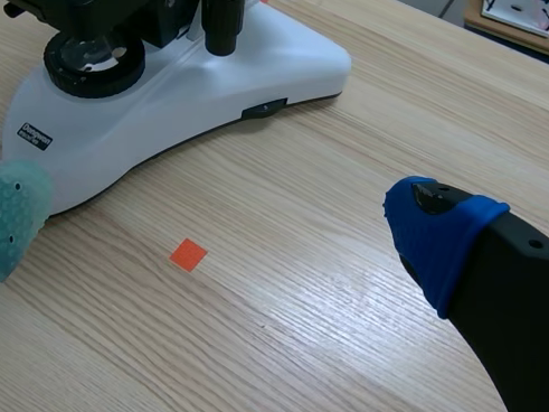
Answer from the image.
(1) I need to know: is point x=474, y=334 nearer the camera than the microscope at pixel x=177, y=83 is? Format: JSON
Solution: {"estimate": true}
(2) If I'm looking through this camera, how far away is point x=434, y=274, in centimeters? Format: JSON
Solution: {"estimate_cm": 10.2}
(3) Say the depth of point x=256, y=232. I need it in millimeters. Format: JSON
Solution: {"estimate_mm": 326}
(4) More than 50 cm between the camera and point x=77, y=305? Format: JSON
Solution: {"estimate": false}
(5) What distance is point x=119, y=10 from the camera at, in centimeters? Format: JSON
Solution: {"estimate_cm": 17.0}
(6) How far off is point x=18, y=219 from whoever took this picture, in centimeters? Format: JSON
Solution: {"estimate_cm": 10.0}
